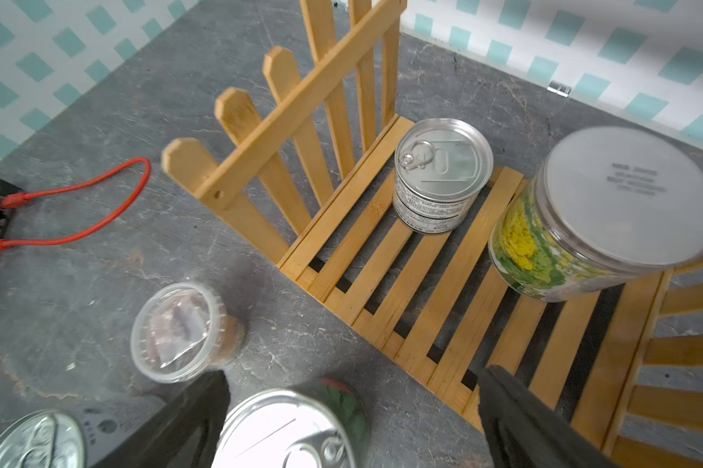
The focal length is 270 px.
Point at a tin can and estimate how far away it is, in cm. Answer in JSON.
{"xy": [443, 151], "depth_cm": 22.4}
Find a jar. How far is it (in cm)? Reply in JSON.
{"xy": [614, 214], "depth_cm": 15.1}
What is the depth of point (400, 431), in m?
0.224
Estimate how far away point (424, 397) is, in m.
0.231
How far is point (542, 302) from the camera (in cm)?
23.1
